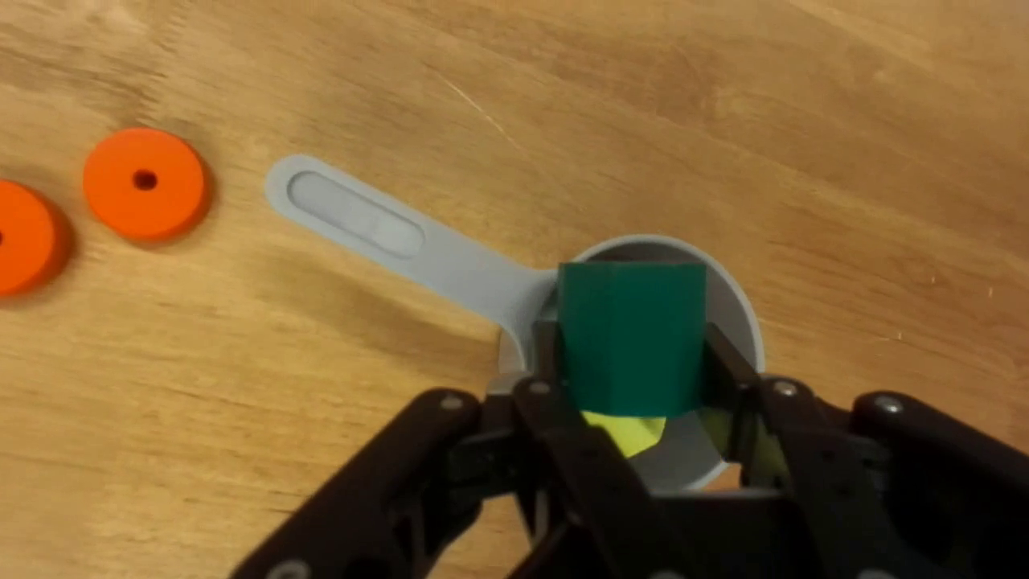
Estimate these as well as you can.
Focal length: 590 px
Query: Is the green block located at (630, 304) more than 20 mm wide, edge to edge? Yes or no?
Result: Yes.
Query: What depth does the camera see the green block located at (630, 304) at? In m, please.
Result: About 0.146 m.
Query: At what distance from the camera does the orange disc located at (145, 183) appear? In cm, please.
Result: About 19.8 cm.
